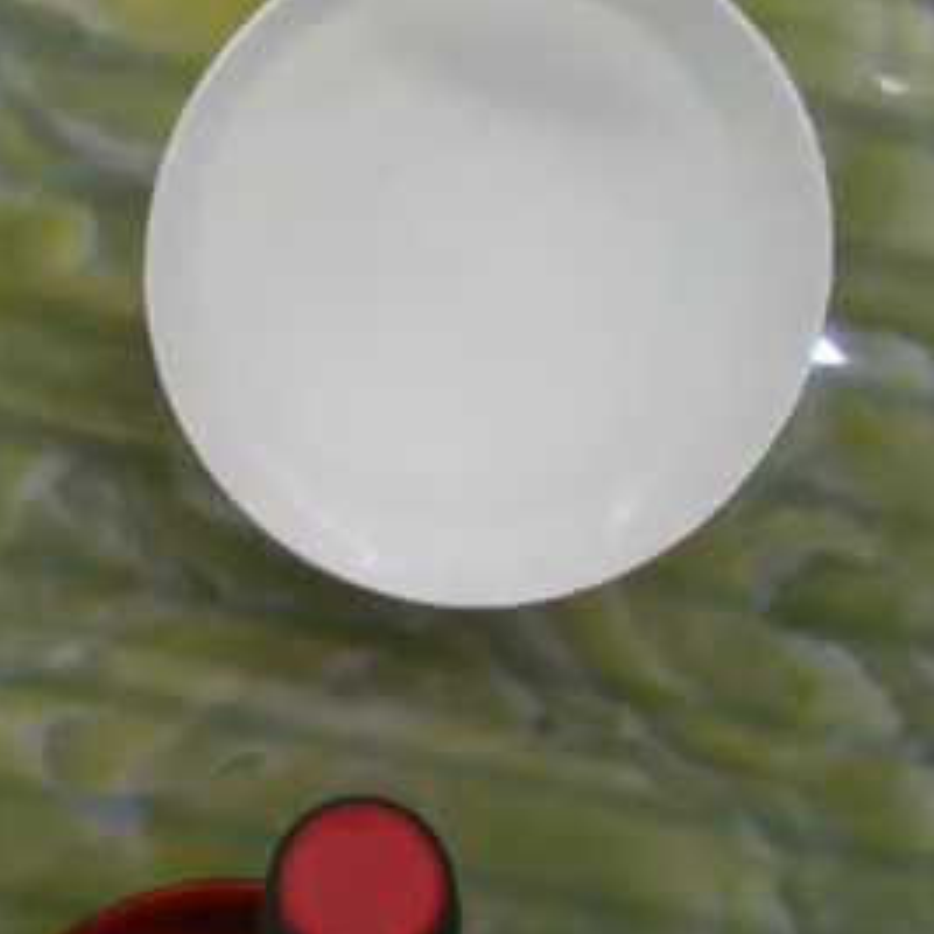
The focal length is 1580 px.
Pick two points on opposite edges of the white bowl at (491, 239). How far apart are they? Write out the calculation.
Actual size ~ 18.2 cm
Edge pixels: (148, 272), (830, 272)
Size in pixels = 830 - 148 = 682 px
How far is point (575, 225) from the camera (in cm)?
47.4
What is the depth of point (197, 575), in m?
0.52
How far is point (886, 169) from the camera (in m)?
0.50
